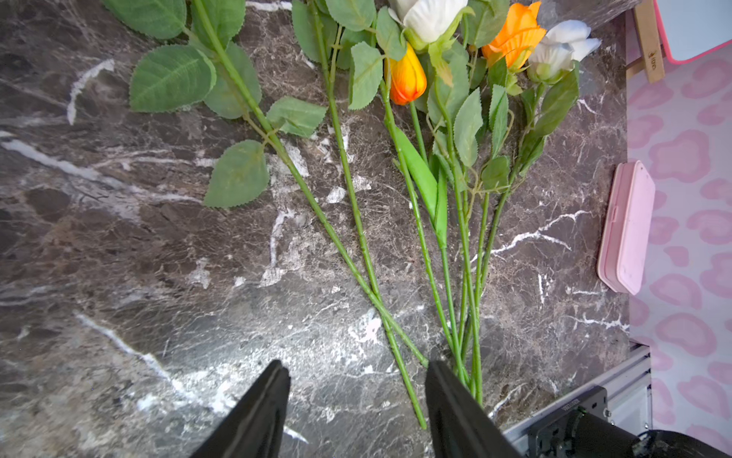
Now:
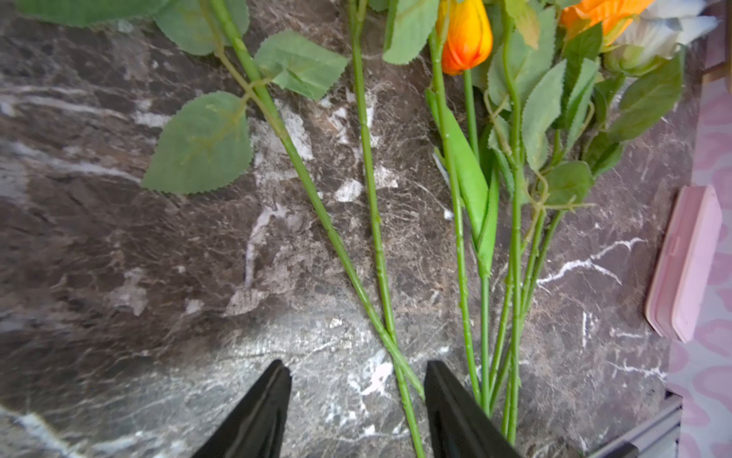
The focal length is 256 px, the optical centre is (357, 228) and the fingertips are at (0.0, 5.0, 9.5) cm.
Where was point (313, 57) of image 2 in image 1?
[303, 110]
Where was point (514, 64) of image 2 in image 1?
[444, 94]
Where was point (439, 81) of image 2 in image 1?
[389, 114]
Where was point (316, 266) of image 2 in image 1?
[318, 250]
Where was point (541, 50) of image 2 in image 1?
[459, 84]
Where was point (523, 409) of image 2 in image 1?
[493, 355]
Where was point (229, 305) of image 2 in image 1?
[262, 279]
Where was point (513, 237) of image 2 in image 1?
[459, 217]
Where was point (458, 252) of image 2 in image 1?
[419, 232]
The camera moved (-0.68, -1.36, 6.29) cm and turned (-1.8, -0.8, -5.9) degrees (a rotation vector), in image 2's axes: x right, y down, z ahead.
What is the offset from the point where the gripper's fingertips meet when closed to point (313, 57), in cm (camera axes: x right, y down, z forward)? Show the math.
In image 1: (303, 110)
Lens distortion: small
Corrected for the turn = (303, 110) rotated by (1.8, 0.8, 5.9) degrees = (319, 96)
Disparity in y = 96 − 57 = 39 px
Pixels from centre = 96 − 228 = -132 px
Depth = (focal length × move down − pixels from centre × move ahead) ÷ disparity = (256 × (-1.36) − (-132) × 6.29) ÷ 39 = (-348.16 − (-830.28)) ÷ 39 = 482.12 ÷ 39 = 12.4 cm
Right of the camera ≈ -2.1 cm
Down from the camera ≈ -7.8 cm
From the fingertips = (right, down, depth) − fingertips = (-2.1, -7.8, 12.4) − (0.0, 5.0, 9.5) = (-2.1, -12.8, 2.9) cm
Would the fingertips close on that exact spot? no
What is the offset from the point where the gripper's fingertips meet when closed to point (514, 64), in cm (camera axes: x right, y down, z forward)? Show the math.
In image 1: (444, 94)
Lens distortion: small
Corrected for the turn = (444, 94) rotated by (1.8, 0.8, 5.9) degrees = (464, 93)
Disparity in x = 464 − 514 = -50 px
Pixels from centre = 464 − 357 = 107 px
Depth = (focal length × move right − pixels from centre × move ahead) ÷ disparity = (256 × (-0.68) − 107 × 6.29) ÷ (-50) = (-174.08 − 673.03) ÷ (-50) = -847.11 ÷ (-50) = 16.9 cm
Right of the camera ≈ 10.4 cm
Down from the camera ≈ -10.1 cm
From the fingertips = (right, down, depth) − fingertips = (10.4, -10.1, 16.9) − (0.0, 5.0, 9.5) = (10.4, -15.1, 7.4) cm
Would the fingertips close on that exact spot? no
